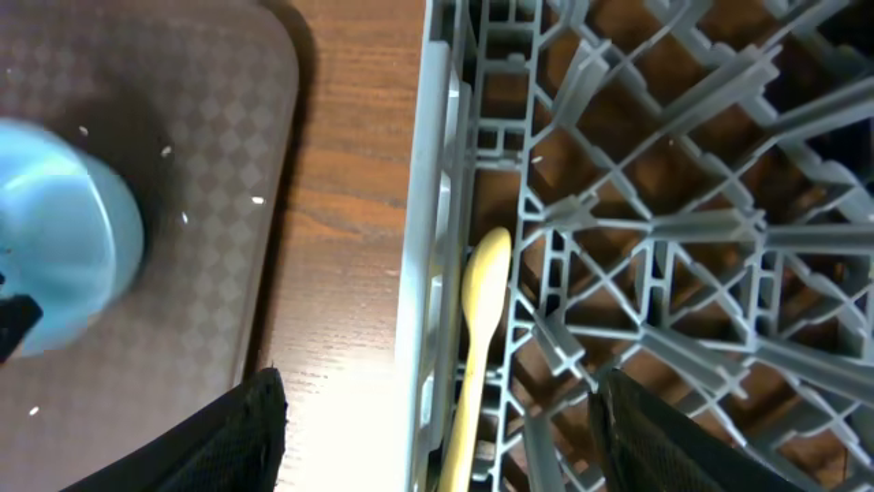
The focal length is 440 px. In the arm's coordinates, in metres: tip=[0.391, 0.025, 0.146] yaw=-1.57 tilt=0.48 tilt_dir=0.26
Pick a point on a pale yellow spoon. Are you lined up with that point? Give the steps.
Pale yellow spoon: pixel (484, 284)
Where the gripper would land: (467, 324)
Offset right in the picture ≈ 0.008 m
Offset up in the picture ≈ 0.020 m
Picture right, in the arm's axes = (cos(yaw), sin(yaw)) = (cos(-1.57), sin(-1.57)) = (0.001, -1.000)
Picture up, in the arm's axes = (-sin(yaw), cos(yaw)) = (1.000, 0.001)
Move = offset right * picture right + offset up * picture up = 0.008 * (0.001, -1.000) + 0.020 * (1.000, 0.001) = (0.020, -0.008) m
New position = tip + move = (0.391, 0.025) + (0.020, -0.008) = (0.411, 0.017) m
Distance to move = sqrt(0.020^2 + (-0.008)^2) = 0.022 m
Lined up (within 0.02 m)? 0.022 >= 0.02, so no
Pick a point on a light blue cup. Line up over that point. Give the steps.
Light blue cup: pixel (71, 220)
Where the gripper would land: (467, 324)
Offset right in the picture ≈ -0.244 m
Offset up in the picture ≈ 0.054 m
Picture right, in the arm's axes = (cos(yaw), sin(yaw)) = (cos(-1.57), sin(-1.57)) = (0.001, -1.000)
Picture up, in the arm's axes = (-sin(yaw), cos(yaw)) = (1.000, 0.001)
Move = offset right * picture right + offset up * picture up = -0.244 * (0.001, -1.000) + 0.054 * (1.000, 0.001) = (0.054, 0.244) m
New position = tip + move = (0.391, 0.025) + (0.054, 0.244) = (0.445, 0.269) m
Distance to move = sqrt(0.054^2 + 0.244^2) = 0.250 m
Lined up already (within 0.02 m)? 0.250 >= 0.02, so no
